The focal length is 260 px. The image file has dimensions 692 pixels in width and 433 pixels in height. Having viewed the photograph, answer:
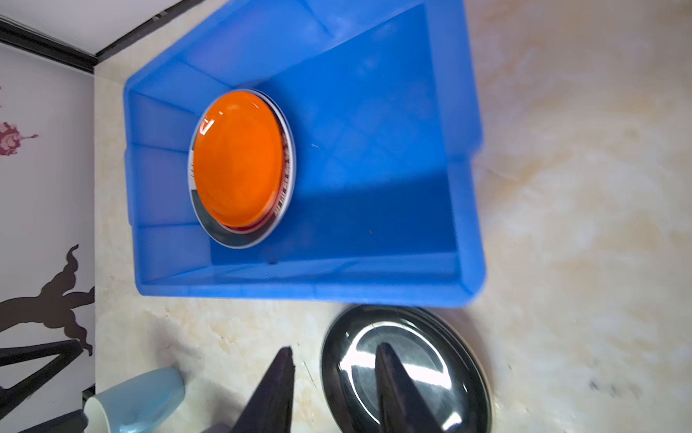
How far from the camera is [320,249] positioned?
29.6 centimetres

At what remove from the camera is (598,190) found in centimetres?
19.3

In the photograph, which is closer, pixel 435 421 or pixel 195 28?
pixel 435 421

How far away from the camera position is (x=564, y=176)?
201 millimetres

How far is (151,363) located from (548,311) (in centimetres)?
59.5

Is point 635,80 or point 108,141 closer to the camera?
point 635,80

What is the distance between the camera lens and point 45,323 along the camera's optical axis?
54.7cm

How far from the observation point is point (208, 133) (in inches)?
12.94

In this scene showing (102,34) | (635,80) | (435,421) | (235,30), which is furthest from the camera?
(102,34)

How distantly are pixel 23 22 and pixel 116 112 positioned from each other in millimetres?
225

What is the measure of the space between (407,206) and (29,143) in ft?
2.541

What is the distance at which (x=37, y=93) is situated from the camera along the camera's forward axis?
1.695ft

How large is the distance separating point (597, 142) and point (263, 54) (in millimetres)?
307

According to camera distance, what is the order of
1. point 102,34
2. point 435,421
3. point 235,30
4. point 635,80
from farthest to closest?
1. point 102,34
2. point 235,30
3. point 635,80
4. point 435,421

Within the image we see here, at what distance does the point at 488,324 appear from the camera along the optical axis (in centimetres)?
22.7

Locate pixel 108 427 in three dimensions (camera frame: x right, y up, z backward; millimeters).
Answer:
(-297, -247, -321)

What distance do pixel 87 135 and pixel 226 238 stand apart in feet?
1.878

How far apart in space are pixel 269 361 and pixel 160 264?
17.8 cm

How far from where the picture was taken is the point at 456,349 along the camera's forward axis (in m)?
0.219

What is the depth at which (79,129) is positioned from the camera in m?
0.577

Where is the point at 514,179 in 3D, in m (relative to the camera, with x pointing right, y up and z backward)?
(0.134, 0.028, -0.214)

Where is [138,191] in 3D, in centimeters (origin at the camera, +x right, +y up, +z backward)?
(-25.2, 2.8, -30.7)
